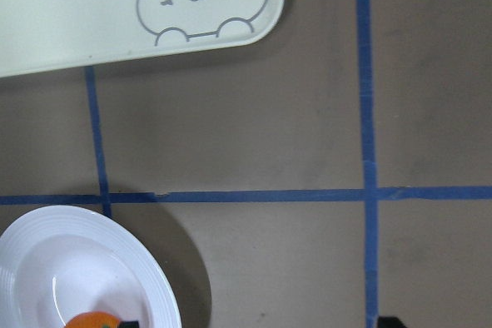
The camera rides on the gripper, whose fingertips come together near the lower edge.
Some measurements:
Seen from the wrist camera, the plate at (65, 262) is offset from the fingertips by 0.179m to the left.
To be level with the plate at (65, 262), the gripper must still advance 0.234m.
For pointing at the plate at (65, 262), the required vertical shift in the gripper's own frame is down.
